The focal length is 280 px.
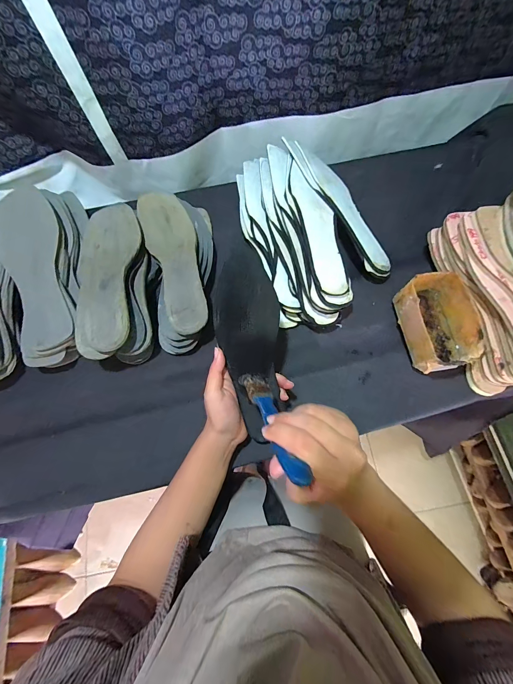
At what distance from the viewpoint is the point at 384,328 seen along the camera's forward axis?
424mm

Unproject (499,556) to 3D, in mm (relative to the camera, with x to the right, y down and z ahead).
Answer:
(776, 684, 888)

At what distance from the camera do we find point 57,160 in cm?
59.8

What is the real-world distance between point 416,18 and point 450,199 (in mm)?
333

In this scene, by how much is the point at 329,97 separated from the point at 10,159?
2.180 ft

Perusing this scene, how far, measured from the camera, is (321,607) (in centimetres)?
20.9

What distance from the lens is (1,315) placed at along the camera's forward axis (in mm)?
408

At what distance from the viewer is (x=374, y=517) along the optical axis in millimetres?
261

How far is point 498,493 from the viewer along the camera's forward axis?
0.77m

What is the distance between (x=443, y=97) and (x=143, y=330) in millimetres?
901

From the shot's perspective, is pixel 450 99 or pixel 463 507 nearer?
pixel 450 99

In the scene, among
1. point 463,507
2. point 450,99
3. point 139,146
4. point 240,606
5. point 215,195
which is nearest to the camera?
point 240,606

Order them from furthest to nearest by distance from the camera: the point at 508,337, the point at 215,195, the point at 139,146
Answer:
the point at 139,146 > the point at 215,195 > the point at 508,337

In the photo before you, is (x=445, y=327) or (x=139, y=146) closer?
(x=445, y=327)

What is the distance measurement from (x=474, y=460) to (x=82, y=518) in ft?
3.83

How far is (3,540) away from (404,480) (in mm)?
1361

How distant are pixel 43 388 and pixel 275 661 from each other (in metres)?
0.44

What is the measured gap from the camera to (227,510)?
0.41m

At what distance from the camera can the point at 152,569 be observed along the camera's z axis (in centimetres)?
30.8

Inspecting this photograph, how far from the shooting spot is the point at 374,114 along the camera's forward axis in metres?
0.67

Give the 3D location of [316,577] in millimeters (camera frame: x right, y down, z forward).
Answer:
(49, 191, 227)

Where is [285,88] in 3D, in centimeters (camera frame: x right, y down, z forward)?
(5.8, -51.2, 56.3)

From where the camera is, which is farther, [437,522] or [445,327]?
[437,522]
